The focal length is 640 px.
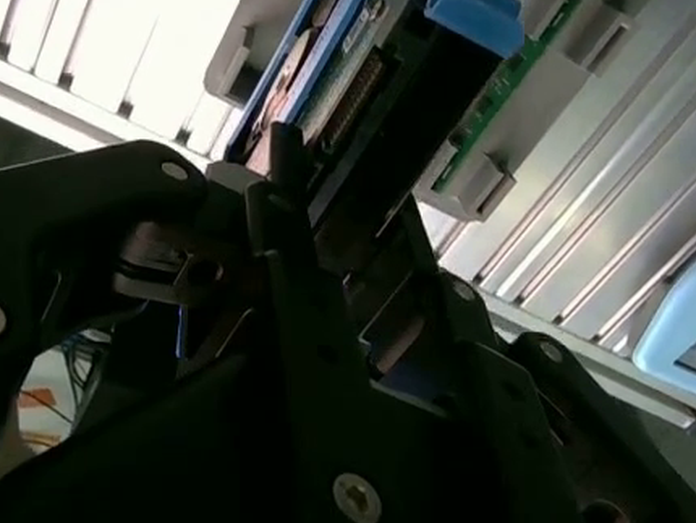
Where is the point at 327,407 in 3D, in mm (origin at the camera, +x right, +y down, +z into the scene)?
(-3, 18, 78)

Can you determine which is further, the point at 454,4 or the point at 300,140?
the point at 300,140

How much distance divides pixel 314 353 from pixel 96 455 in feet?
0.101

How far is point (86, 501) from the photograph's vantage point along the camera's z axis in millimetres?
60

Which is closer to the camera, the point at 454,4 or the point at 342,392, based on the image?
the point at 342,392

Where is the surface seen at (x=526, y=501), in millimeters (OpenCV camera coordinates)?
(21, 29, 80)

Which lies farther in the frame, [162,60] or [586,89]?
[586,89]

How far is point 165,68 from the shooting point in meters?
0.380

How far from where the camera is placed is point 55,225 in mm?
85

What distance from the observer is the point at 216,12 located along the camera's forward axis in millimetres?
365

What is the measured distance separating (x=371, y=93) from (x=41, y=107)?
0.328m

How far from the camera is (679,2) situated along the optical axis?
38.9 centimetres

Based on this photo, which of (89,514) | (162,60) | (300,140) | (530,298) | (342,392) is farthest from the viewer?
(530,298)

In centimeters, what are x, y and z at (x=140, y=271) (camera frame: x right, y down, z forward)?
(-3.5, 0.2, 10.6)

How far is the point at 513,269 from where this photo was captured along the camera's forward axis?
1.593ft

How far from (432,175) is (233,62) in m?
0.139

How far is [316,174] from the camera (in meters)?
0.140

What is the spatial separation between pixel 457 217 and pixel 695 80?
16.9cm

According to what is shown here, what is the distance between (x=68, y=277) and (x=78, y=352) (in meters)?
1.363

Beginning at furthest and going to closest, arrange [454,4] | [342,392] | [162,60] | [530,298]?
[530,298] > [162,60] > [454,4] > [342,392]

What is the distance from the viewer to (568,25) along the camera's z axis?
0.380 metres

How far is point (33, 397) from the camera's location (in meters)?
1.425

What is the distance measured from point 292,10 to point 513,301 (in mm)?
274
